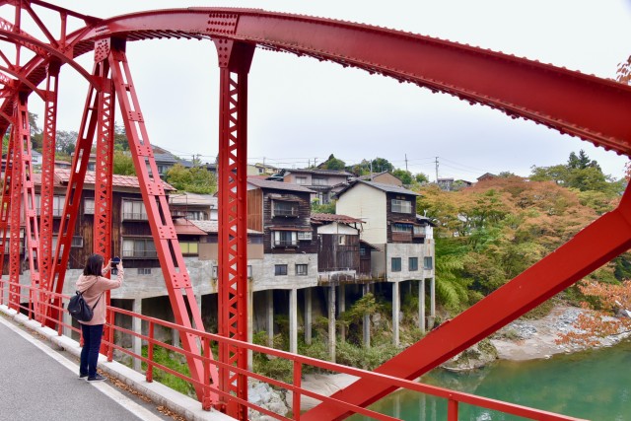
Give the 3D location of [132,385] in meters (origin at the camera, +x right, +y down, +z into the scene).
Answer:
(-2.23, 2.14, 6.21)

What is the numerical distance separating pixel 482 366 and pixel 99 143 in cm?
2390

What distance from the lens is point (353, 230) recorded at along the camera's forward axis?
2866cm

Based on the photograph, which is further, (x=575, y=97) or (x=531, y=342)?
(x=531, y=342)

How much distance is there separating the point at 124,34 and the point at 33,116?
5123 centimetres

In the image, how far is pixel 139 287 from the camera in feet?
66.6

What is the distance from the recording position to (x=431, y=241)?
3256cm

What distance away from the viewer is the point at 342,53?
382cm

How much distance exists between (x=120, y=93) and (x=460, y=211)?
29.7 meters

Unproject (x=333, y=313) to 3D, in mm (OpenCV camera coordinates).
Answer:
(940, 5287, 26250)

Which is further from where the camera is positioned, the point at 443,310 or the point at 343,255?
the point at 443,310

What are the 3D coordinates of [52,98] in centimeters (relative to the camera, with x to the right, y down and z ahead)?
(-558, -239, 1080)

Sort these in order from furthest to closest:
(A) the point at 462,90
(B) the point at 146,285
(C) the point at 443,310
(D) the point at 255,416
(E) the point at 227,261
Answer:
(C) the point at 443,310, (B) the point at 146,285, (D) the point at 255,416, (E) the point at 227,261, (A) the point at 462,90

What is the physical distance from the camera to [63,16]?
29.9 ft

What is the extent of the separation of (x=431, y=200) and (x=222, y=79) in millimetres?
31347

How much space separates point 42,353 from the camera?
8234mm

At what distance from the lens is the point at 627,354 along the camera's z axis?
28.7 metres

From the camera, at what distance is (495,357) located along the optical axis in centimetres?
2756

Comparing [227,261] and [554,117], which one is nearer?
[554,117]

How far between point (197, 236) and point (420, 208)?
60.3ft

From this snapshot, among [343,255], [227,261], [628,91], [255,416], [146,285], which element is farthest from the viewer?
[343,255]

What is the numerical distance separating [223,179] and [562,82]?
334cm

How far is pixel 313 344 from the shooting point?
83.6 ft
